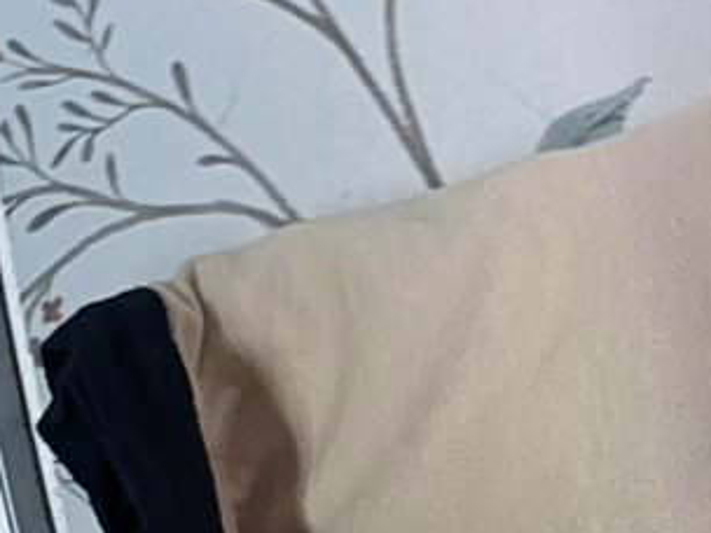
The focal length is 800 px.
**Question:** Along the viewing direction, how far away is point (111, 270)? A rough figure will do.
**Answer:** 11 centimeters

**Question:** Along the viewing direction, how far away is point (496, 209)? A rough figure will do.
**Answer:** 10 centimeters

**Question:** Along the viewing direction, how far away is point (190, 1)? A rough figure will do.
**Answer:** 11 centimeters

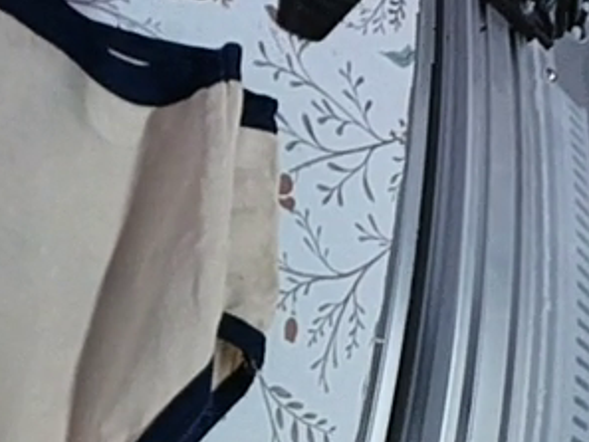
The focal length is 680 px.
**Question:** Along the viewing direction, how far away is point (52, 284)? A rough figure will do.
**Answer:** 16 centimeters

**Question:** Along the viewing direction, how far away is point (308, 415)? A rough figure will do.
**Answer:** 21 centimeters

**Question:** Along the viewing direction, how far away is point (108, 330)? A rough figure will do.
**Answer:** 17 centimeters

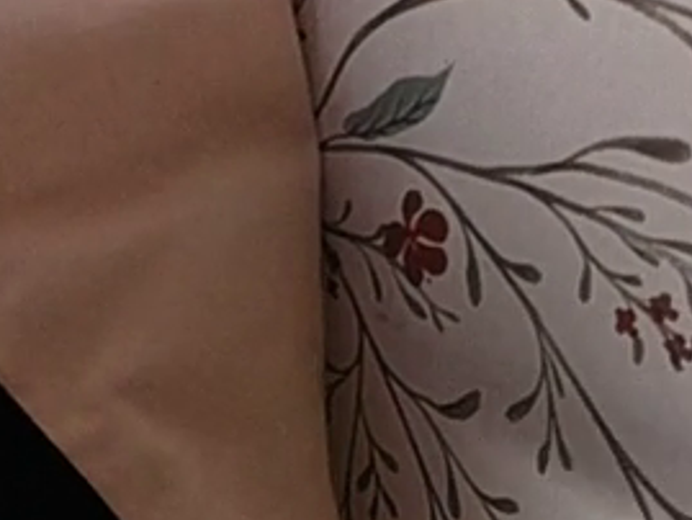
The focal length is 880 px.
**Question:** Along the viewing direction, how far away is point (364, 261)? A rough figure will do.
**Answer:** 15 centimeters

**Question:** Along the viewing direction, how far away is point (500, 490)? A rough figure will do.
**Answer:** 13 centimeters

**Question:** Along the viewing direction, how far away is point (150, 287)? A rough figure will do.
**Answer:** 12 centimeters

